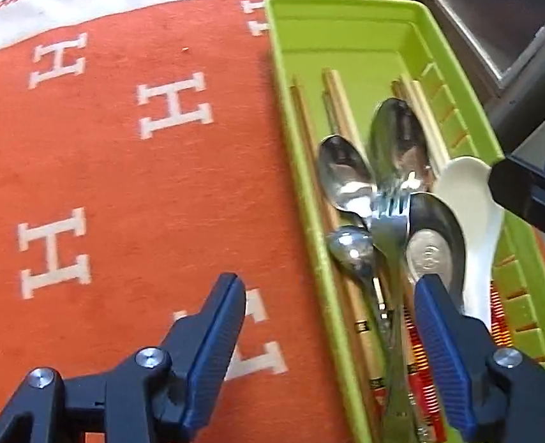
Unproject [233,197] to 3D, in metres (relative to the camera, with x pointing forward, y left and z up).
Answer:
(0.220, 0.022, 0.013)

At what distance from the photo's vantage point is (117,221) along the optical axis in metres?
0.209

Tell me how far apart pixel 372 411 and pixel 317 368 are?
0.036 m

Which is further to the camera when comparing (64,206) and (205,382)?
(64,206)

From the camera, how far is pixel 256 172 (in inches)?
8.95

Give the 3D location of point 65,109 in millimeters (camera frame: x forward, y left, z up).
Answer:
(232, 143, 70)

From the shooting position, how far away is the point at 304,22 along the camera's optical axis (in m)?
0.242

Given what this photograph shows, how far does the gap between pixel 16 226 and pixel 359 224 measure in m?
0.202

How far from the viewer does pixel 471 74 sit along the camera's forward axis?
65.0cm

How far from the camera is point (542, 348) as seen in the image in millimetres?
166

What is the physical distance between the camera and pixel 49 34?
0.839 ft

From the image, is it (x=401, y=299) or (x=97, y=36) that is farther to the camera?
(x=97, y=36)

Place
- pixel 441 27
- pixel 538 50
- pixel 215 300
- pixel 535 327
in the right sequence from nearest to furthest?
1. pixel 215 300
2. pixel 535 327
3. pixel 538 50
4. pixel 441 27

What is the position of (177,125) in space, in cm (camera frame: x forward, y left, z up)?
(23.4, 6.0, 5.8)

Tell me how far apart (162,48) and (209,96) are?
0.060 metres

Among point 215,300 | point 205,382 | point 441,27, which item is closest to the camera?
point 205,382

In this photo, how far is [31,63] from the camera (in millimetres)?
244

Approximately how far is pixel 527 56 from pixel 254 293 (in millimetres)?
600

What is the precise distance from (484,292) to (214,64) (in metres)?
0.226

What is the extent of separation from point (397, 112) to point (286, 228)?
9.3 cm

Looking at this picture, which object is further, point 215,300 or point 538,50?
point 538,50

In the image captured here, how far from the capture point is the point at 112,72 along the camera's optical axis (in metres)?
0.246

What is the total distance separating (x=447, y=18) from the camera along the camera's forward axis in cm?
63.6
